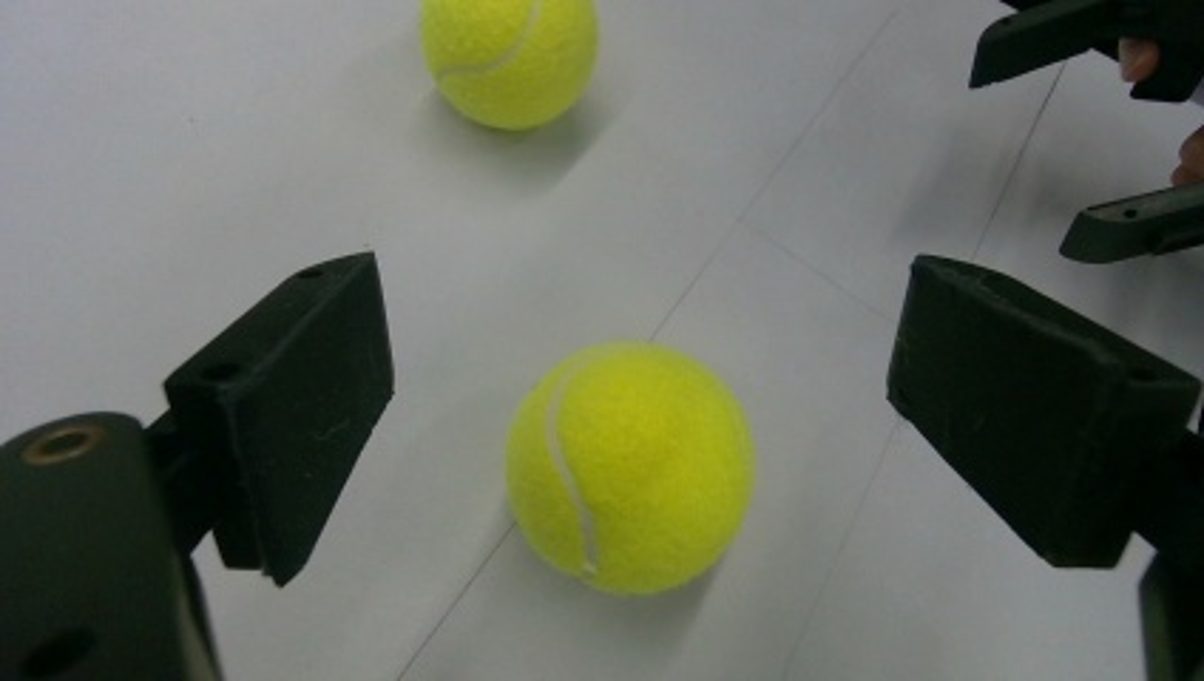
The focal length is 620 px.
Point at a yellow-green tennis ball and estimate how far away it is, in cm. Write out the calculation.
Pixel: (512, 49)
Endpoints: (427, 65), (592, 65)
Size in pixels = 592 - 427 = 165 px
Physical size: about 5.9 cm
Depth = focal length * physical size / size in pixels = 620 * 5.9 / 165 = 22.2 cm
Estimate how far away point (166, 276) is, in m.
0.203
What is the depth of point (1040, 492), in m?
0.073
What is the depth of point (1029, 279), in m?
0.273
